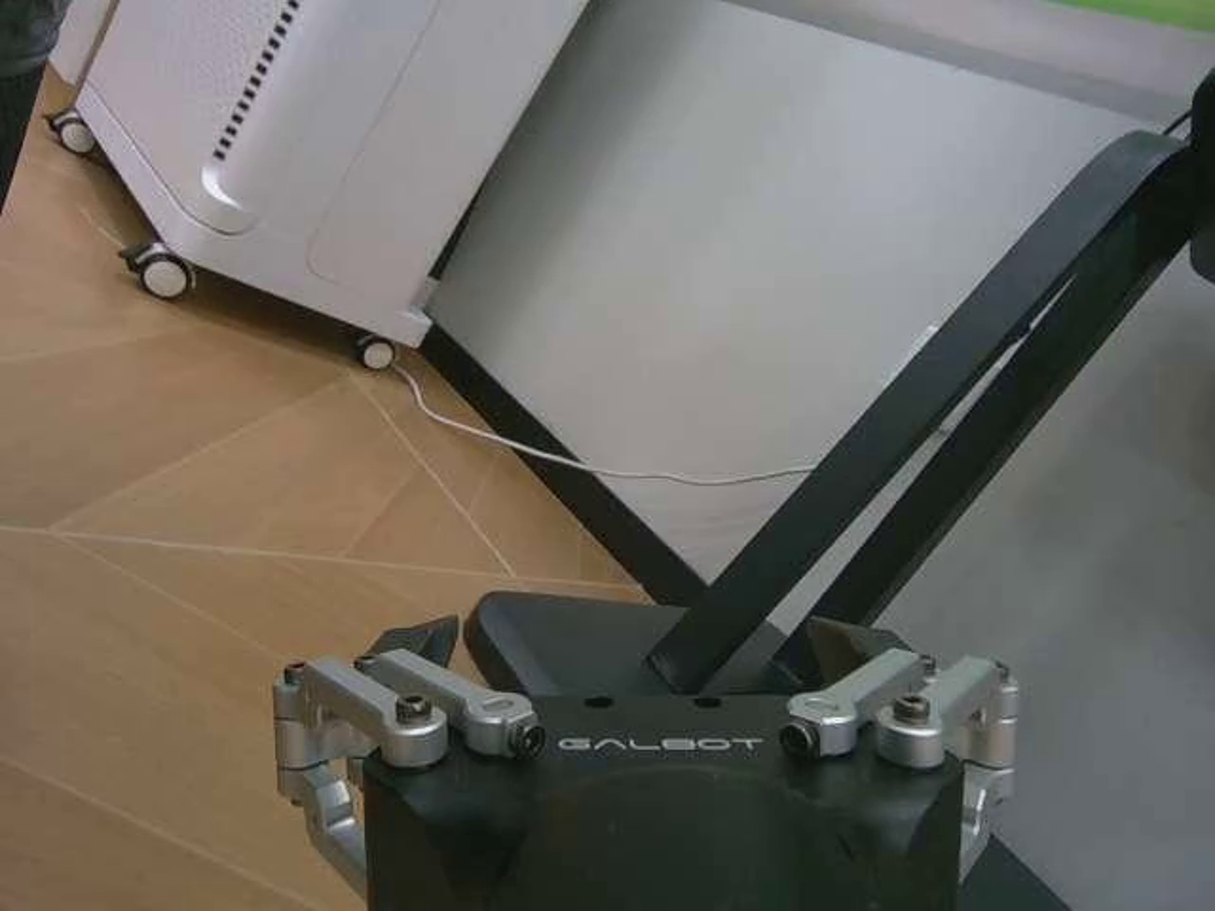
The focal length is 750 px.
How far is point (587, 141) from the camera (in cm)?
113.8
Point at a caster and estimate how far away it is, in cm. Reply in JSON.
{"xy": [166, 276], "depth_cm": 80.3}
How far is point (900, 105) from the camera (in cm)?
84.7
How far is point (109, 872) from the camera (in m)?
0.295
